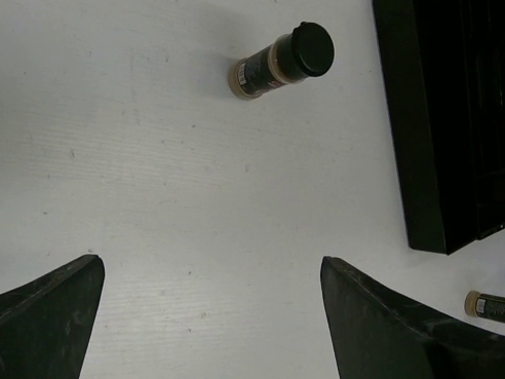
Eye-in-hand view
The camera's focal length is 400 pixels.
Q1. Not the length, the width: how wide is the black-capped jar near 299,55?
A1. About 1.4 in

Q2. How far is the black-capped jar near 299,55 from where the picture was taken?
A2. About 11.9 in

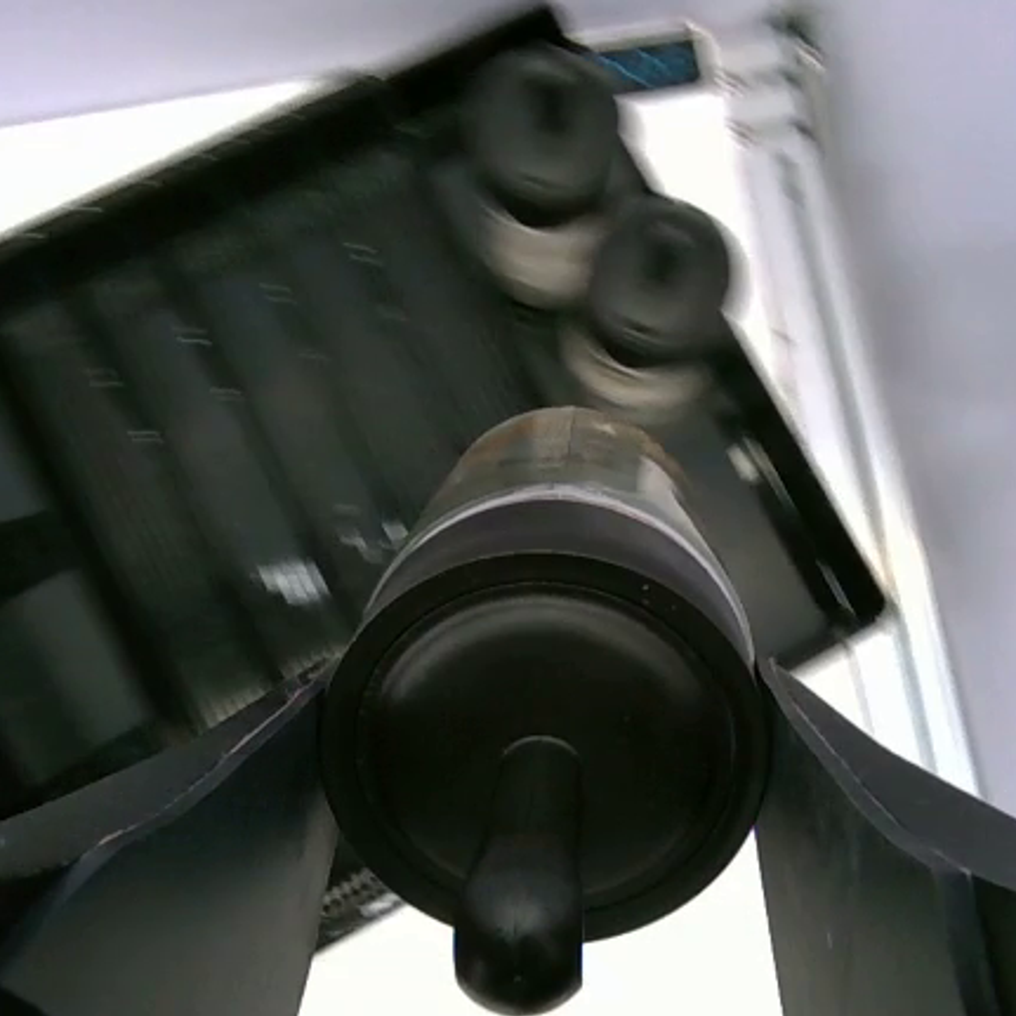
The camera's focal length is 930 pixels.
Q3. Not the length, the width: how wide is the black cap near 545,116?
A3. About 2.2 in

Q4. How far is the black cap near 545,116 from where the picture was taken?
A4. About 13.5 in

